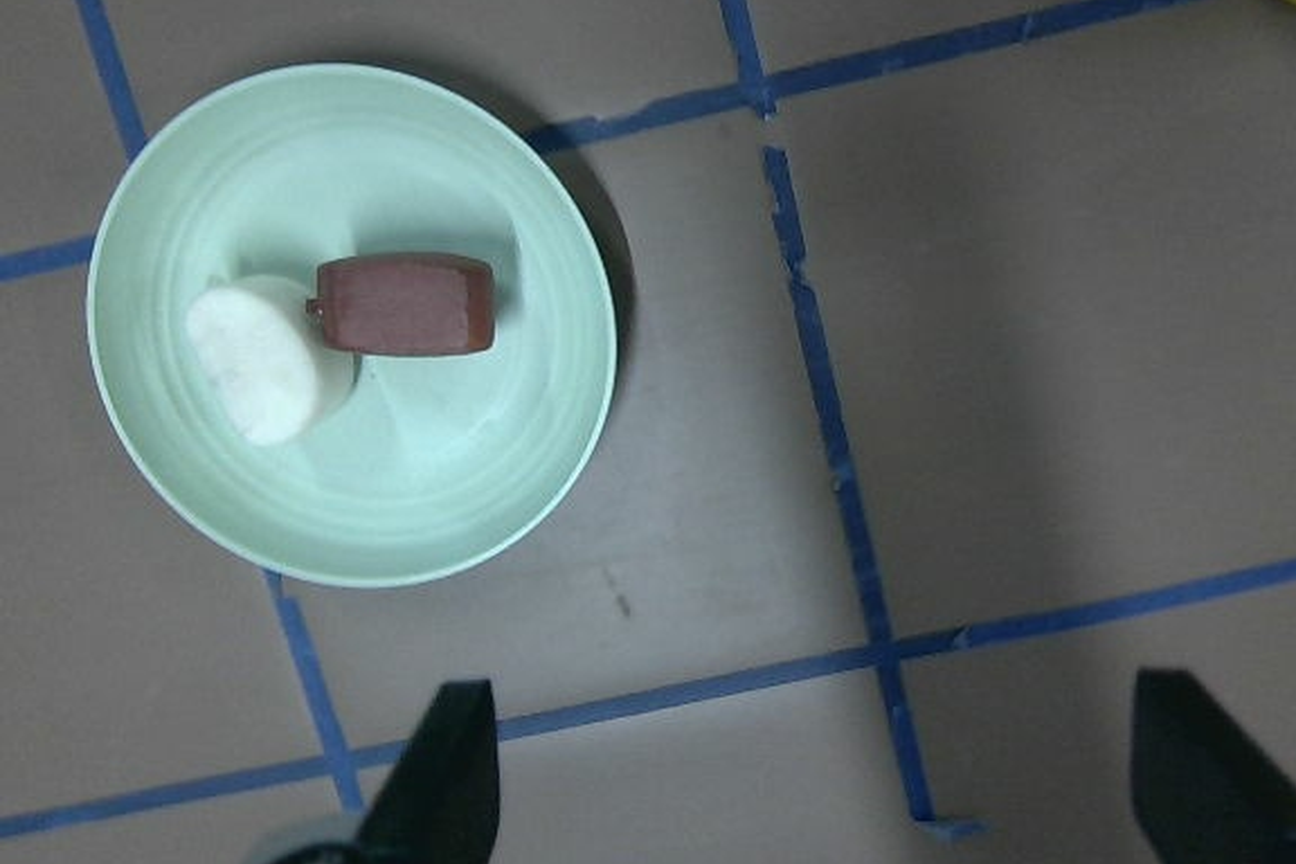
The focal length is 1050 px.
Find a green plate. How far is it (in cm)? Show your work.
Location: (298, 169)
Edge pixels: (158, 134), (541, 517)
Apparent span = sqrt((541 - 158)^2 + (517 - 134)^2) = 542 px
Actual span ≈ 20.1 cm
Depth = focal length * actual span / apparent span = 1050 * 20.1 / 542 = 38.9 cm
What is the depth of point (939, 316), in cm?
41.9
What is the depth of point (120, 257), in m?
0.396
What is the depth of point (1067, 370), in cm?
42.4
